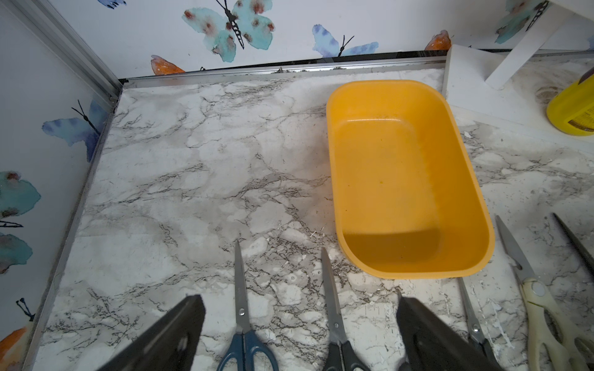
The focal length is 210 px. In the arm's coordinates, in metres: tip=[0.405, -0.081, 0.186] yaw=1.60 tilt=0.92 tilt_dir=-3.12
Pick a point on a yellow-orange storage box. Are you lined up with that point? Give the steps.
Yellow-orange storage box: pixel (386, 85)
Spot straight below the gripper: (300, 300)
Error right in the picture ~ 0.125 m
Error up in the picture ~ 0.255 m
Picture right, in the arm's axes = (cos(yaw), sin(yaw)) = (cos(1.60), sin(1.60)) = (-0.029, 1.000)
Picture up, in the arm's axes = (-sin(yaw), cos(yaw)) = (-1.000, -0.029)
Move = error right * picture right + error up * picture up = 0.125 * (-0.029, 1.000) + 0.255 * (-1.000, -0.029) = (-0.259, 0.118) m
New position = tip + move = (0.405, -0.081) + (-0.259, 0.118) = (0.146, 0.037) m
Distance to move = sqrt((-0.259)**2 + 0.118**2) = 0.285 m
Lined up (within 0.02 m)? 0.285 >= 0.02, so no
